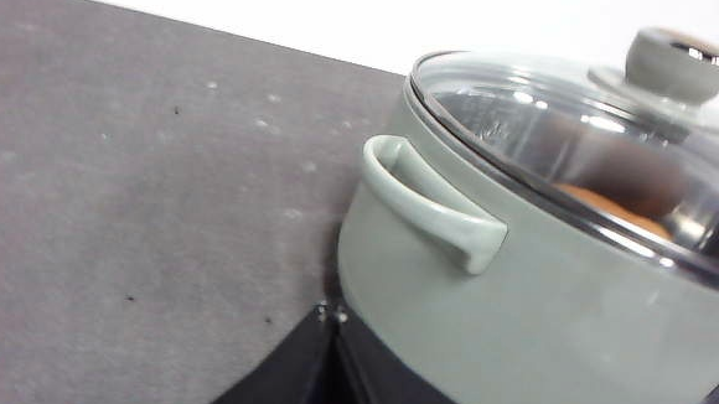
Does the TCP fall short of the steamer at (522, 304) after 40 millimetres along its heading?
Yes.
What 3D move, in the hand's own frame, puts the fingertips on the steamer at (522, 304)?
Right 74 millimetres, then down 41 millimetres, then forward 75 millimetres.
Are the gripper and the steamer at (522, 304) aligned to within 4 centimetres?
No.
